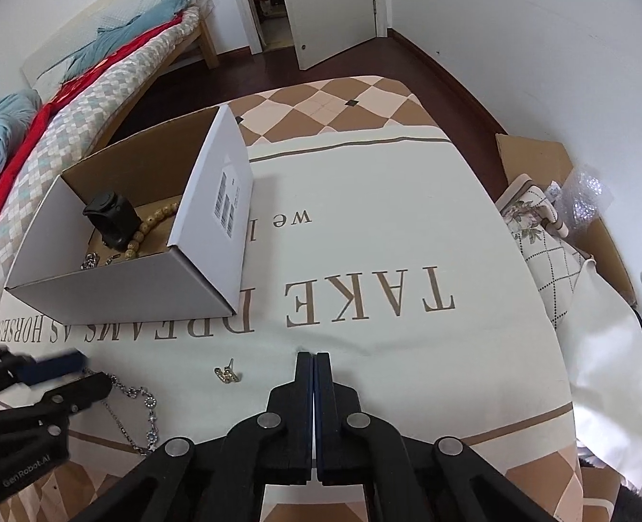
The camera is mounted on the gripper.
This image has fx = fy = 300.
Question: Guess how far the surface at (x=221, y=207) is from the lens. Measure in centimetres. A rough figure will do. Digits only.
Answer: 15

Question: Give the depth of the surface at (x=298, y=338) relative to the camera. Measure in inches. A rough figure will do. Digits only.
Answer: 6

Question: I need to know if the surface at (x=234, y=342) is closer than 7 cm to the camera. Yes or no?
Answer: No

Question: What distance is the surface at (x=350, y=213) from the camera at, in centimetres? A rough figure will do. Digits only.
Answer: 20

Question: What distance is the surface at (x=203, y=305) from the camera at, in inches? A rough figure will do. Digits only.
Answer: 6

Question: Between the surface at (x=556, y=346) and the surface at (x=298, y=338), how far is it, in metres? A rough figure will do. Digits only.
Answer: 0.16

